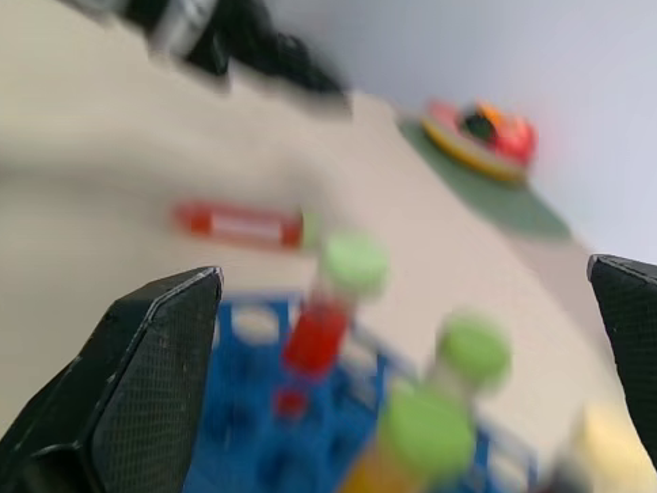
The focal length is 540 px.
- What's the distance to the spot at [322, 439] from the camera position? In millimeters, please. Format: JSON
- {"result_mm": 248}
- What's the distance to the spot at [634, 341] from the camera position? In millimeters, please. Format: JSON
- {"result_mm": 84}
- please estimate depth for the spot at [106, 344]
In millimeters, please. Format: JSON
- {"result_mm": 69}
